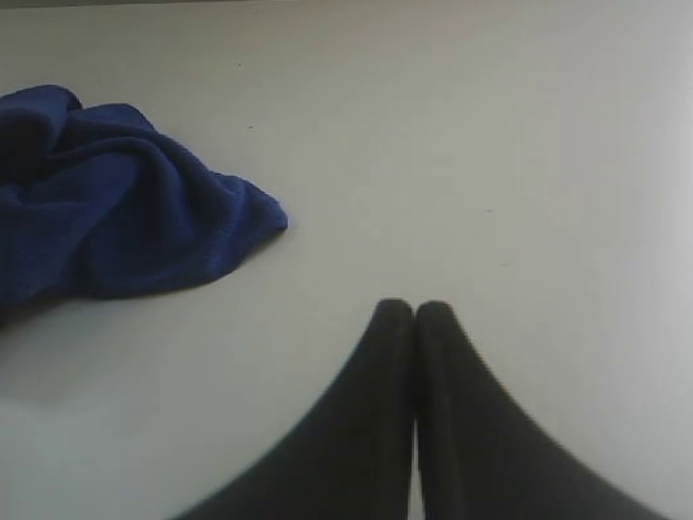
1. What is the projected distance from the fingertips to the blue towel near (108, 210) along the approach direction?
8.5 inches.
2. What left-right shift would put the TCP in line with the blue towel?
Left by 6.2 inches.
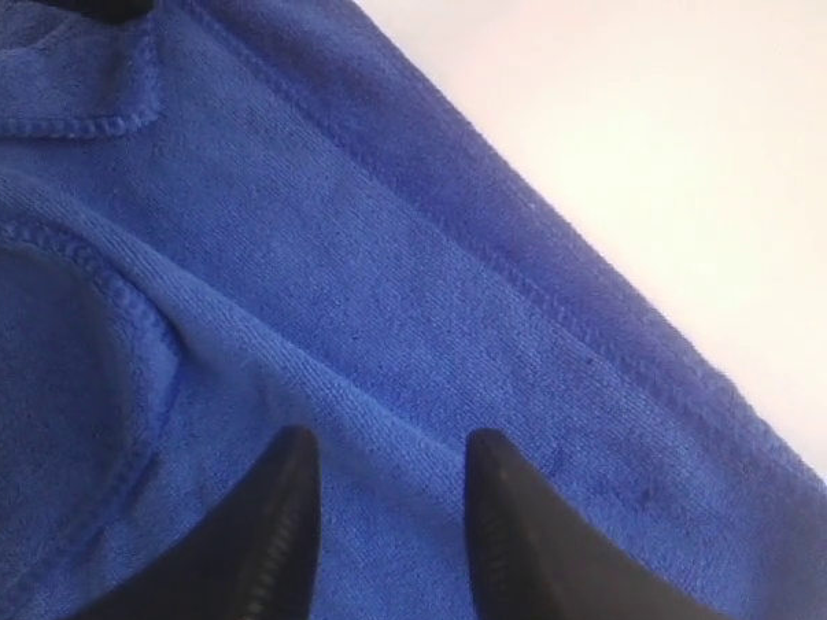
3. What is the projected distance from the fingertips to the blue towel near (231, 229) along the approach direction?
3.8 inches.
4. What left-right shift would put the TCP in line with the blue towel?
Left by 1.8 inches.
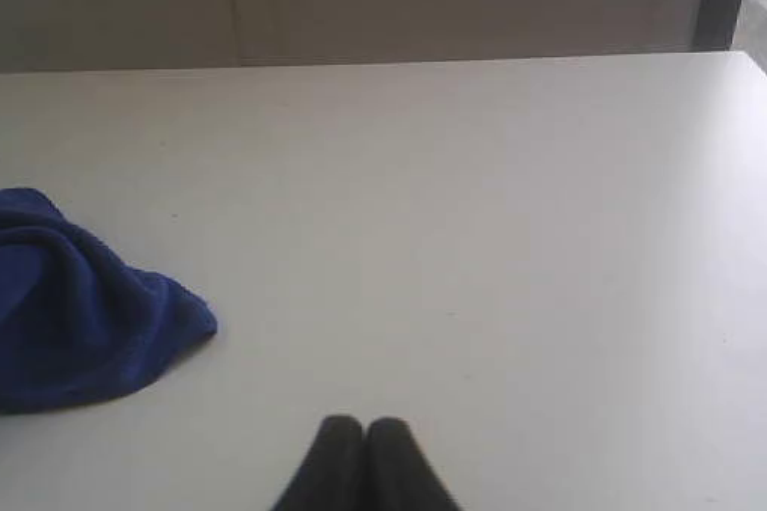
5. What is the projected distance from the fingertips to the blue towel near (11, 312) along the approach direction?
8.8 inches.
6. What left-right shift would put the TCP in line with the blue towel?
Left by 6.4 inches.
